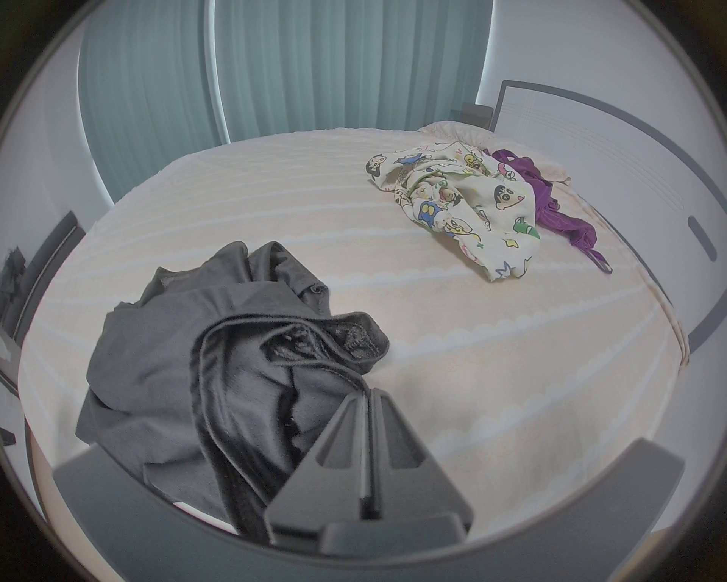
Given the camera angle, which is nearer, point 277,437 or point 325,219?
point 277,437

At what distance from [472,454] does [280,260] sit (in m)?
0.22

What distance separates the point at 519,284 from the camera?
202 millimetres

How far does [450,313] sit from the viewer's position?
17.5 cm

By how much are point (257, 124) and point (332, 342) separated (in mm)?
1629

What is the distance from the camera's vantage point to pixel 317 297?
0.17 metres

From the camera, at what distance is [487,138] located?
22.54 inches

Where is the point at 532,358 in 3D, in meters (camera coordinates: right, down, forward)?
(0.160, 0.063, 0.144)

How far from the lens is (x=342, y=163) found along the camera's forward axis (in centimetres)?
43.5

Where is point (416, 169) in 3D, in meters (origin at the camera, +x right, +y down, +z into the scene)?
(0.087, -0.200, 0.286)

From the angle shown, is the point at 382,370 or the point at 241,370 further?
the point at 382,370

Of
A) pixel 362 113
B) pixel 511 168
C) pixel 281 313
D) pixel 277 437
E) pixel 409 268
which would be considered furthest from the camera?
pixel 362 113

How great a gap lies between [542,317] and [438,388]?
15.7 cm

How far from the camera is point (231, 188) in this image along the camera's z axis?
0.35m

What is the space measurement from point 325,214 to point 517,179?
1.025 ft

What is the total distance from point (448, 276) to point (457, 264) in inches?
1.05

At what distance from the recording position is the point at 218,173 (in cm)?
44.0

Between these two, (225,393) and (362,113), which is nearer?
(225,393)

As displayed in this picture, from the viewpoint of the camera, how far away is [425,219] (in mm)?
247

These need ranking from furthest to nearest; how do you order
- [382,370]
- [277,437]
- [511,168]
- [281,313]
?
[511,168], [382,370], [281,313], [277,437]

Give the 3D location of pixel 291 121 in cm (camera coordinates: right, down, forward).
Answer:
(-48.4, -115.0, 102.3)

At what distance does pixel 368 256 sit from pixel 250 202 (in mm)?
255

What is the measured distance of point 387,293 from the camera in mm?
188
